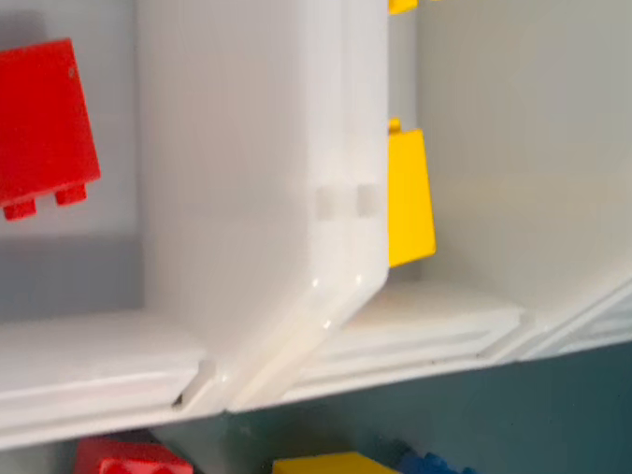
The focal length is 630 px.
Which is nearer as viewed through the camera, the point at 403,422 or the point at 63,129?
the point at 63,129

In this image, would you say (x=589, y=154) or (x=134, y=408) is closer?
(x=134, y=408)

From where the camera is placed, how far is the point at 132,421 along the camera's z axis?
16.7 centimetres

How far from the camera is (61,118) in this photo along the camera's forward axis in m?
0.16

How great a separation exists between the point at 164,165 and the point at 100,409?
2.66 inches

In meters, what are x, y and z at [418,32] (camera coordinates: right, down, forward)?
(0.034, -0.072, 0.265)

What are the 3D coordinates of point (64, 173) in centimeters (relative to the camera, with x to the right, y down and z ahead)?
(-6.7, -1.6, 16.2)

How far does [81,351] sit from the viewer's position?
153mm

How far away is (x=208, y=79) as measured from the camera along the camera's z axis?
164 mm

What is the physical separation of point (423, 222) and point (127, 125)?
10.0cm

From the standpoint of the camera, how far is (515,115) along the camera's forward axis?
0.24 meters

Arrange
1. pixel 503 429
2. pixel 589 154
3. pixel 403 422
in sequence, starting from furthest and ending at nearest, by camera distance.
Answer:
pixel 503 429, pixel 403 422, pixel 589 154

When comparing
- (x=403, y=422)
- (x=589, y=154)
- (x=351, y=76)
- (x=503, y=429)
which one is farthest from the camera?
(x=503, y=429)

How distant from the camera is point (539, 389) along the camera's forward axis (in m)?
0.34

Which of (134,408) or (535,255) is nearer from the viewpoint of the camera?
(134,408)

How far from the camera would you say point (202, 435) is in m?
0.22

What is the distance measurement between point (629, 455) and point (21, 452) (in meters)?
0.31

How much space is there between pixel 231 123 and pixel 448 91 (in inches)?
4.81

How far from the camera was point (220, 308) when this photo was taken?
0.17m

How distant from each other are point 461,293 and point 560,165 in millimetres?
50

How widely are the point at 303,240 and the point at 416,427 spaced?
16.5 centimetres

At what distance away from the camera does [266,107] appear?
0.15 metres

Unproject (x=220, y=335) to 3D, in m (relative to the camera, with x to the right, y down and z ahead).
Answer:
(-0.025, 0.024, 0.168)
